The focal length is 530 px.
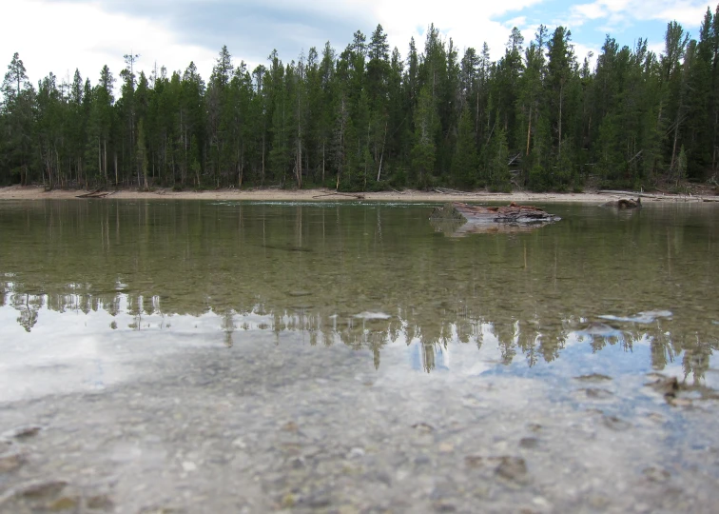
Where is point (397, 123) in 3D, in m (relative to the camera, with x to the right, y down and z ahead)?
(5.52, -19.65, 77.75)

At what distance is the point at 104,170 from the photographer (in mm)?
74562

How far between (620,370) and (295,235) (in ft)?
42.3

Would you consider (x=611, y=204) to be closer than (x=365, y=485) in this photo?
No

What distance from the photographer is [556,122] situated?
70000mm

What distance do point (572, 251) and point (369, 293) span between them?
6.90 meters

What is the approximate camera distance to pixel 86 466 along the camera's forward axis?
2914 mm

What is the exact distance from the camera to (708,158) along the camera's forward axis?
216ft

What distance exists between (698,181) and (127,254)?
233ft

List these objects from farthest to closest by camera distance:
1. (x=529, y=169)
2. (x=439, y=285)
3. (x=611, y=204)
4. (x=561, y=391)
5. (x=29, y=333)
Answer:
1. (x=529, y=169)
2. (x=611, y=204)
3. (x=439, y=285)
4. (x=29, y=333)
5. (x=561, y=391)

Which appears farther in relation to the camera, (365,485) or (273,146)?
(273,146)

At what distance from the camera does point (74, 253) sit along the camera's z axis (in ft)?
38.3

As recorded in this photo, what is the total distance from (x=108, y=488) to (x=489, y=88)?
268 ft

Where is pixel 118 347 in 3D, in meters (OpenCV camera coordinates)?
(-2.29, 0.86, 5.03)

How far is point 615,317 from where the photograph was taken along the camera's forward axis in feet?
20.1

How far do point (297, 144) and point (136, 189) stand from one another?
2290cm

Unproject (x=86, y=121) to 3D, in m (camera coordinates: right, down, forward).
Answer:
(-39.20, -19.43, 75.81)

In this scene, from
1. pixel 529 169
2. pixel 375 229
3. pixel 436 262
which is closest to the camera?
pixel 436 262

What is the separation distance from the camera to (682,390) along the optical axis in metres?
3.96

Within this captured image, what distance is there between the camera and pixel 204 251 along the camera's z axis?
39.7ft

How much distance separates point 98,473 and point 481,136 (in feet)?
258

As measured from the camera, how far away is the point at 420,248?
12.9 metres
